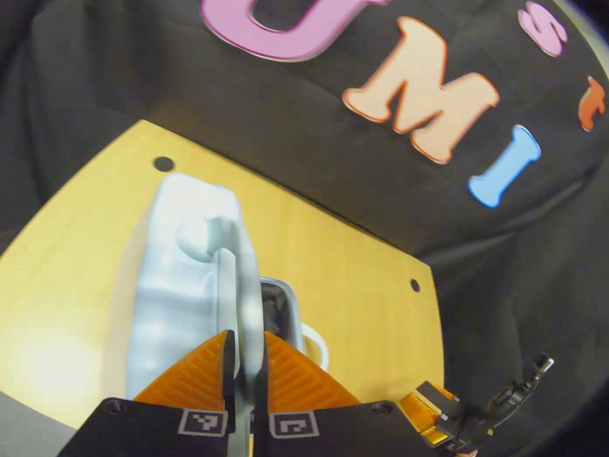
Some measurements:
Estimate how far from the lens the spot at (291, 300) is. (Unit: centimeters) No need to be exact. 47 cm
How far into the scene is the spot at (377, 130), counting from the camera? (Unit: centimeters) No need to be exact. 59 cm
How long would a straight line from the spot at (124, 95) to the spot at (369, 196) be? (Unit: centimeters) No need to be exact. 74 cm
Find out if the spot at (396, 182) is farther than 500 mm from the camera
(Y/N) Y
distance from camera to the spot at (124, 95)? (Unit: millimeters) 545 mm
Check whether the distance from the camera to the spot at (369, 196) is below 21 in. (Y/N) N
